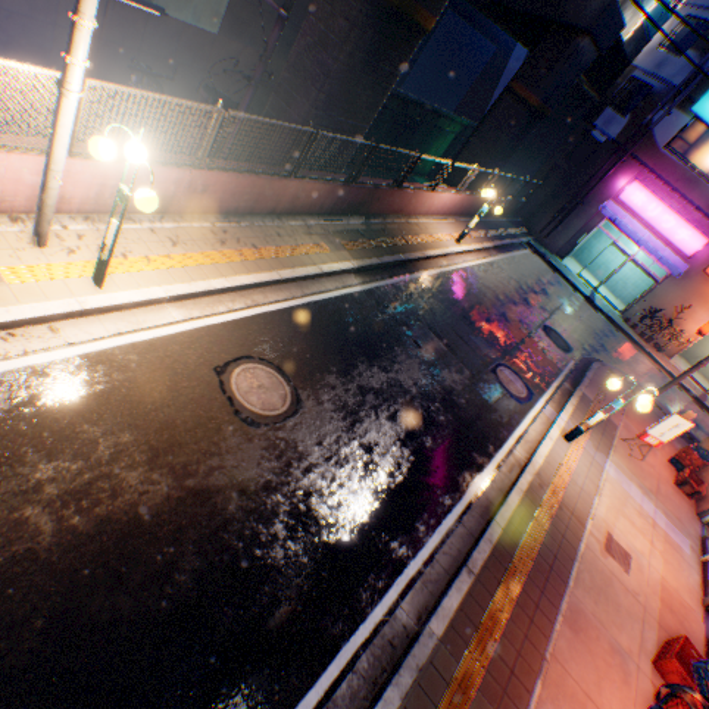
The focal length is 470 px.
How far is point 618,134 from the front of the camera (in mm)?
23723

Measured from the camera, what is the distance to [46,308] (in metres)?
6.24

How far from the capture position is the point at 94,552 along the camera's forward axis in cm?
485

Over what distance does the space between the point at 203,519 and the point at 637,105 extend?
27.5 meters

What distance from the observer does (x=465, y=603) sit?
22.3 ft

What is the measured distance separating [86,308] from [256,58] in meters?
19.5

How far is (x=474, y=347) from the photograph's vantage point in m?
13.3

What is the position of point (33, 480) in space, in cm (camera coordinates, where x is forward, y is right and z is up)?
(498, -344, -135)

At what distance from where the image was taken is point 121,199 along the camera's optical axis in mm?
6118

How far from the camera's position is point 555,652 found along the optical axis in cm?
712

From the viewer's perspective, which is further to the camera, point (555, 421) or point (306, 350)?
point (555, 421)

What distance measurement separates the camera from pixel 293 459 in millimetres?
7097

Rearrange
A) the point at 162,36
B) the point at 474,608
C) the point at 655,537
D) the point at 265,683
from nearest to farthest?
the point at 265,683 < the point at 474,608 < the point at 655,537 < the point at 162,36

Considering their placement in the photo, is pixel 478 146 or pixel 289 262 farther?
pixel 478 146

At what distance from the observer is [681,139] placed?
2279cm

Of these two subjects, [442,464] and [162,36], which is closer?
[442,464]

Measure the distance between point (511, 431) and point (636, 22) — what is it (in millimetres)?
25007

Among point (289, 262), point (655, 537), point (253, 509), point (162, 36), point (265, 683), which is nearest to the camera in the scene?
point (265, 683)

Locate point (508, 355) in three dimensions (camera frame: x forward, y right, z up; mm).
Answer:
(14249, 4628, -33)

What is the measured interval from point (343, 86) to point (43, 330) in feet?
31.7

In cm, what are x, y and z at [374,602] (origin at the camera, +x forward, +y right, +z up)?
(624, 26, -331)

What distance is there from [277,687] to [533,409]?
9815 millimetres

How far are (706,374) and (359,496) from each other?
27.6 metres
